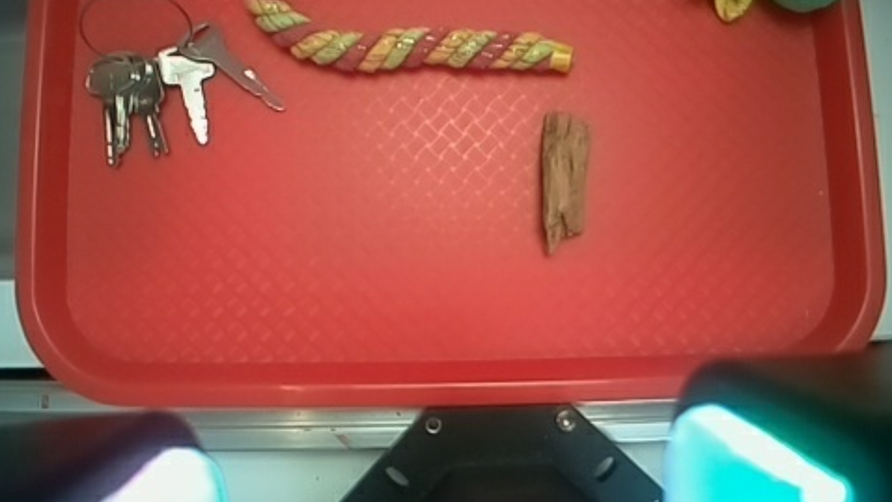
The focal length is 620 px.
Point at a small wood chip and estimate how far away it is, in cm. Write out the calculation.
Position in the image: (564, 180)
Endpoints: (565, 112), (565, 239)
Apparent size = 239 - 112 = 127 px
Actual size ≈ 6.0 cm
Distance = focal length · actual size / apparent size = 620 · 6.0 / 127 = 29.3 cm
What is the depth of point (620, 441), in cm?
28.7
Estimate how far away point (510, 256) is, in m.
0.293
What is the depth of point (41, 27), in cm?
28.5
